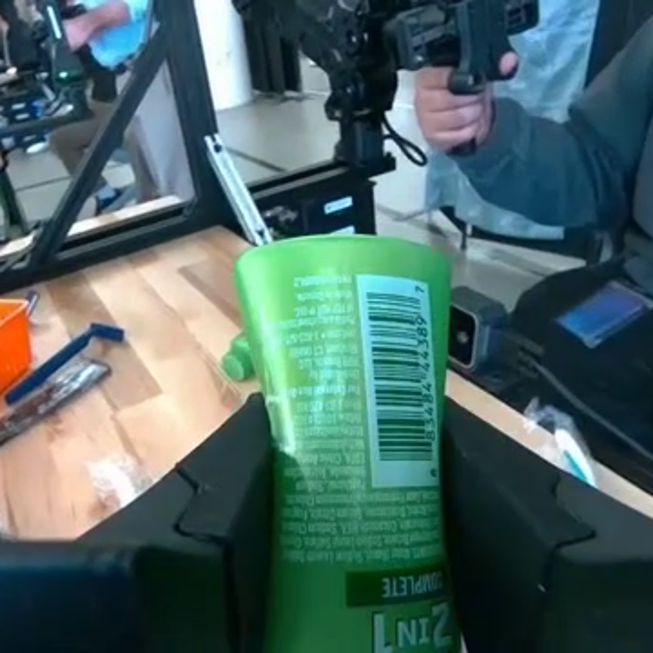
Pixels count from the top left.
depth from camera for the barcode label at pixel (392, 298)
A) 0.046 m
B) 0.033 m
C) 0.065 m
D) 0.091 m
D) 0.091 m
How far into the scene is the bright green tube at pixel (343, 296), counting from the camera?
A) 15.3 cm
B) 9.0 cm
B) 9.0 cm
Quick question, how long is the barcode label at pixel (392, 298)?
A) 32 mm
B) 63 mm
A) 32 mm
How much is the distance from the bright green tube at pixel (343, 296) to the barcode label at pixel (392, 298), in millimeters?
8 mm
